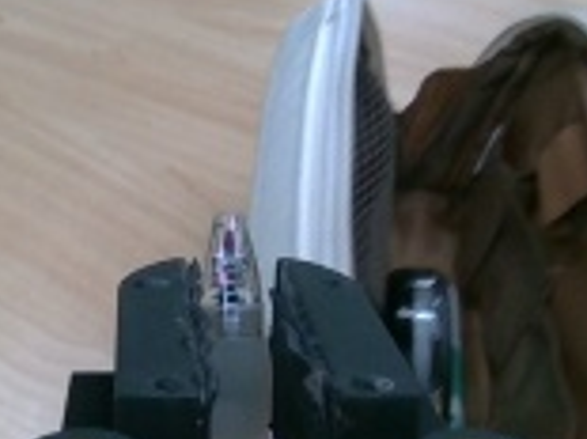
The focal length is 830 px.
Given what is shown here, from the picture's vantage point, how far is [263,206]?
20.7 centimetres

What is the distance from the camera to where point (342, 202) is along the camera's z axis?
186mm

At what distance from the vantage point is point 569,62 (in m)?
0.259

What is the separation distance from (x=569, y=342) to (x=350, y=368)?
154 mm

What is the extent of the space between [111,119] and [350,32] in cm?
18.0

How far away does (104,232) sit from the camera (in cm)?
33.0

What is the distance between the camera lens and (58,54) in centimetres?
42.0

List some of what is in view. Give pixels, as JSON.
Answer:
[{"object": "clear pen", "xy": [232, 263]}]

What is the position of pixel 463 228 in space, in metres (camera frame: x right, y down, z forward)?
(0.059, 0.004, 0.308)

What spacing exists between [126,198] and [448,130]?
5.16 inches

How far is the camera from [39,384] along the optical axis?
275 mm

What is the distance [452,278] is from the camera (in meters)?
0.310

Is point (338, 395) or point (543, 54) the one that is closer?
point (338, 395)

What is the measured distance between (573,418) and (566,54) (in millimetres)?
115

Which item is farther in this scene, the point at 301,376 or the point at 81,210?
the point at 81,210

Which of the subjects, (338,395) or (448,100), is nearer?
(338,395)

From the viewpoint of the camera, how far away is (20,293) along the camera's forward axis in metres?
0.305

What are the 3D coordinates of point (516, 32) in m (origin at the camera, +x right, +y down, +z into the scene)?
(0.070, -0.060, 0.283)
